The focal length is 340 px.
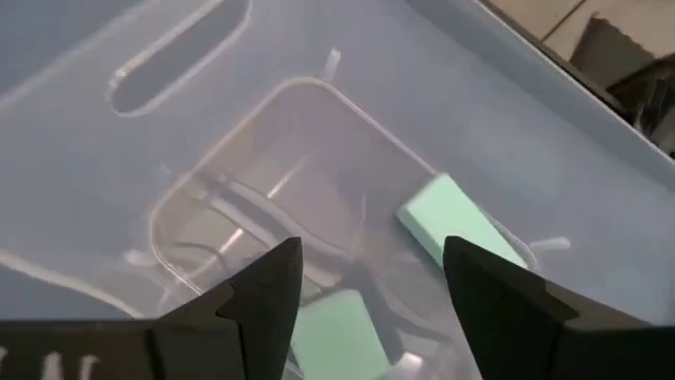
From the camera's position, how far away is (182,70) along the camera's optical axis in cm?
16.7

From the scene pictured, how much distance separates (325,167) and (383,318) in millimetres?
76

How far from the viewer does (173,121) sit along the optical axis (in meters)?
0.160

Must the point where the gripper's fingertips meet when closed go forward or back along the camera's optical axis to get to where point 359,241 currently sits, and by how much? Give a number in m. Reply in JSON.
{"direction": "forward", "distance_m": 0.054}

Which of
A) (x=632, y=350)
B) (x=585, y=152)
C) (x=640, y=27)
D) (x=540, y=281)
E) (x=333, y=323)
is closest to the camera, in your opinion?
(x=632, y=350)

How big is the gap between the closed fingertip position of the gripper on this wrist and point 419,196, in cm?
5.6

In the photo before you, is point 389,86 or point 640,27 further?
point 640,27

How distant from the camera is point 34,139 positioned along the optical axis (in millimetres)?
145

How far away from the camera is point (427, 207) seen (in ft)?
0.508

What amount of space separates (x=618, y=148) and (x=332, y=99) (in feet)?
0.574

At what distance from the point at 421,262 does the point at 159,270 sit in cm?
11.7

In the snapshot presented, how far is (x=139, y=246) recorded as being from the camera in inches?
5.61

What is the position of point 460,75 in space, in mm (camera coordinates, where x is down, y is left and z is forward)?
(-69, -73, 202)

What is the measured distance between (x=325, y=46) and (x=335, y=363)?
157mm

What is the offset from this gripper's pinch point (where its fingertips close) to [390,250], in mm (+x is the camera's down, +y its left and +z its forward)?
(10, -14, 55)

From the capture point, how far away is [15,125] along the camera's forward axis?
145 millimetres

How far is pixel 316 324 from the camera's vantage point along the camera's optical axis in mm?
118

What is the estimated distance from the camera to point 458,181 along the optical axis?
0.180 meters

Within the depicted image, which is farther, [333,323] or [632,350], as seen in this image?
[333,323]

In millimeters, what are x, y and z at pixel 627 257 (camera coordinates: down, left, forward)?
(37, -162, 189)

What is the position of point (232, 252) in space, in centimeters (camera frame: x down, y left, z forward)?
(2.7, 4.7, 15.0)

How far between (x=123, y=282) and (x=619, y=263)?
24.9cm

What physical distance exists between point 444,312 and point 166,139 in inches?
6.02

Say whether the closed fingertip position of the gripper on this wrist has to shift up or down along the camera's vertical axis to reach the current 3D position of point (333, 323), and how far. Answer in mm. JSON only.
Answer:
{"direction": "down", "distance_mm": 28}

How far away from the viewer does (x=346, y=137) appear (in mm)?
177

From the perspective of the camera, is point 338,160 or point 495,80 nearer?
point 338,160

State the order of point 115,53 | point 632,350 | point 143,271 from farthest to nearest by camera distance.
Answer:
point 115,53, point 143,271, point 632,350
